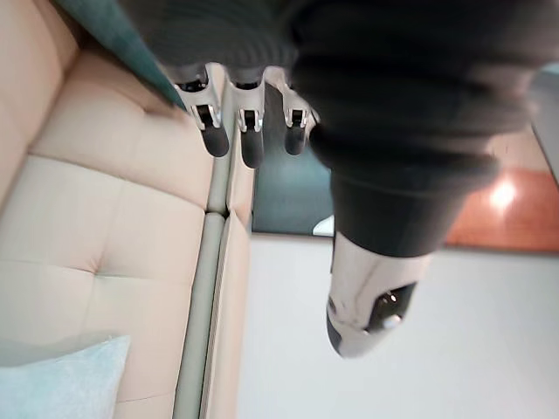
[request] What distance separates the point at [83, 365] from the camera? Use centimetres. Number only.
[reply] 43.5
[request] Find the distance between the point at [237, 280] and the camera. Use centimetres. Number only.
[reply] 68.0
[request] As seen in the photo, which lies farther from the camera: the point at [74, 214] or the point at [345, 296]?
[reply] point at [74, 214]
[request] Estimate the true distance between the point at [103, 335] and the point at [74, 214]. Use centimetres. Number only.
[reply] 24.2
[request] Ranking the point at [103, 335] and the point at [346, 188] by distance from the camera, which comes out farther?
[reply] point at [103, 335]
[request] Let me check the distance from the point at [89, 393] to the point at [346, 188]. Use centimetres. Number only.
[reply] 57.3
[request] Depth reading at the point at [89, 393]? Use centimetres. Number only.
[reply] 42.7
